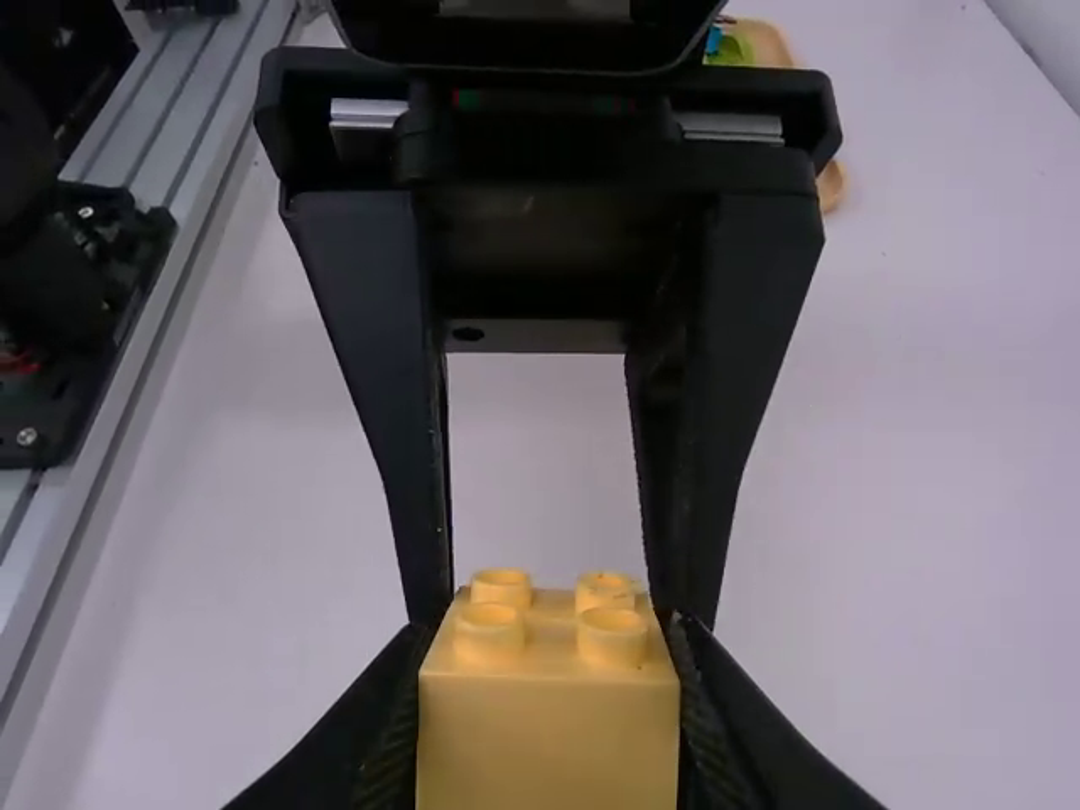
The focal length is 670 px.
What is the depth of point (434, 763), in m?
0.08
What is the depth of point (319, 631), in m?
0.32
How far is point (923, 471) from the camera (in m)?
0.35
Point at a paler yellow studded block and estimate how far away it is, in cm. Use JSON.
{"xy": [549, 687], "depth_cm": 7.6}
